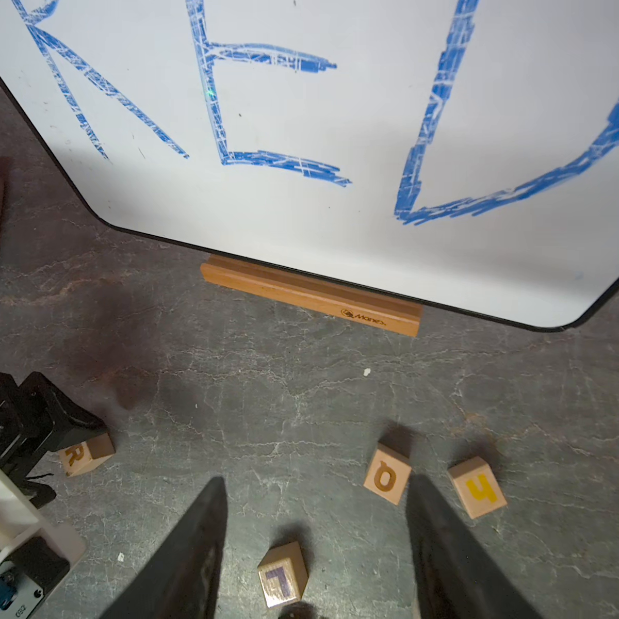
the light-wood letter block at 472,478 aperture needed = 3.0 cm
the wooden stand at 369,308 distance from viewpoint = 27.2 cm
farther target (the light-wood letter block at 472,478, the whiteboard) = the light-wood letter block
